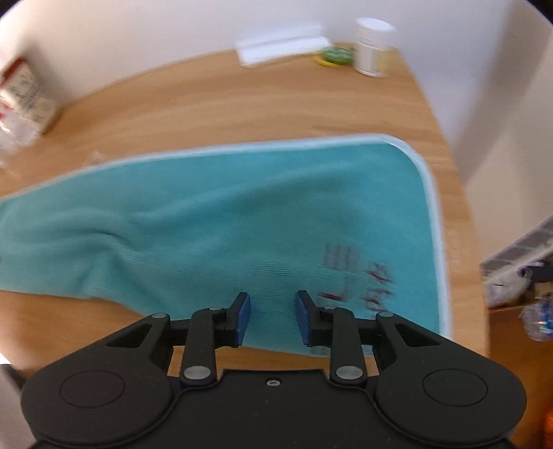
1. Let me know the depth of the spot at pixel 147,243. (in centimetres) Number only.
20.5
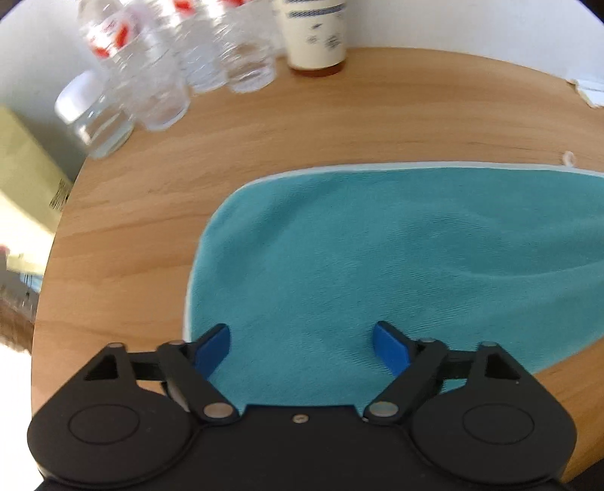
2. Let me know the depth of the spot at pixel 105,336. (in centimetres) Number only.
19.2
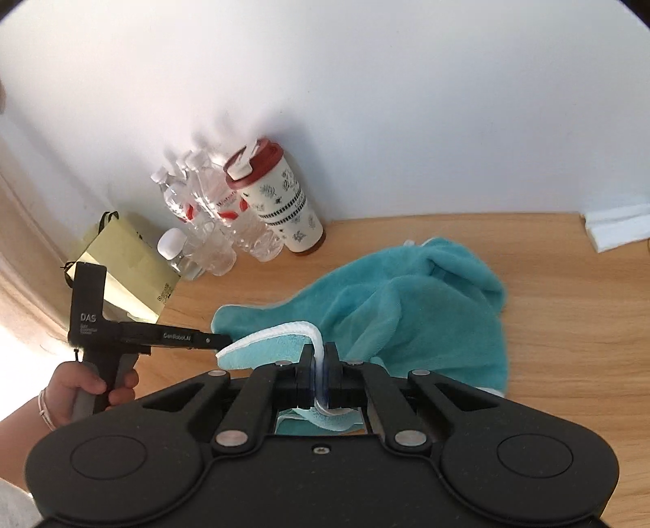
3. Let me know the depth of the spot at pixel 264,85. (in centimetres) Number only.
32.1
